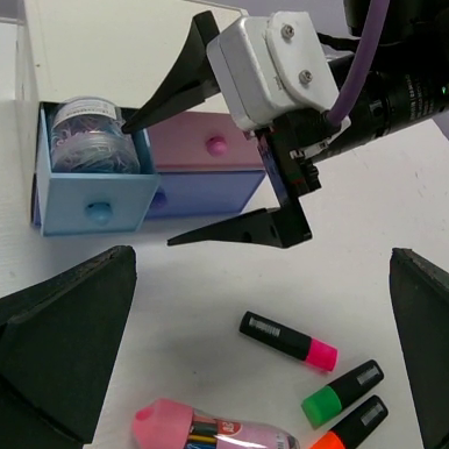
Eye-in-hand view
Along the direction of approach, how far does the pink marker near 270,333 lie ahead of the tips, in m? 0.110 m
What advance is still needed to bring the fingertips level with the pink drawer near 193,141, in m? 0.228 m
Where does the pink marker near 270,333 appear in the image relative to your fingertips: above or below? below
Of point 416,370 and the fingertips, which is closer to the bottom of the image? point 416,370
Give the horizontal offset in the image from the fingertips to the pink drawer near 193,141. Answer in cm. left 7.2 cm
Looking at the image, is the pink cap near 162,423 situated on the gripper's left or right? left
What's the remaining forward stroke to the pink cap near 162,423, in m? 0.008 m
